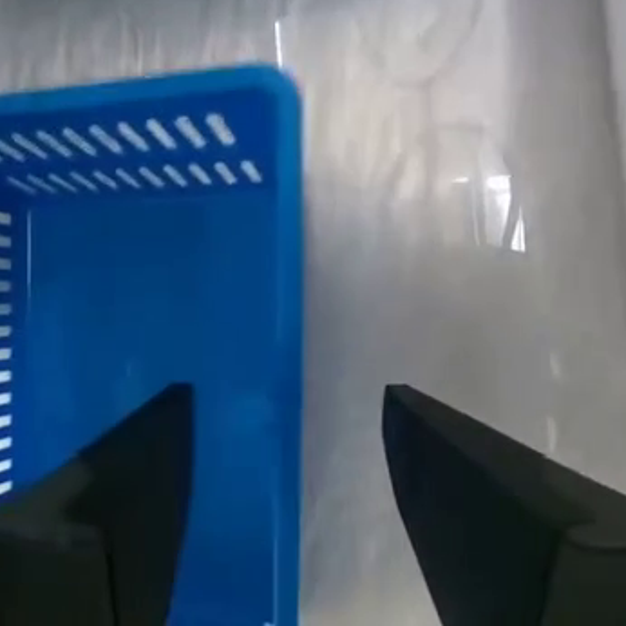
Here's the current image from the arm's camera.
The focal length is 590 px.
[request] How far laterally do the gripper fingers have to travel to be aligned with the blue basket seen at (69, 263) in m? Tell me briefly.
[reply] 0.063m to the left, more or less.
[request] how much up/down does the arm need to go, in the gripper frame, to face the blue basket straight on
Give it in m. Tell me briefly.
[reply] It's 0.005m up.
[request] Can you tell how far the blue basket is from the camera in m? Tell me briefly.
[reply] 0.184m, roughly.
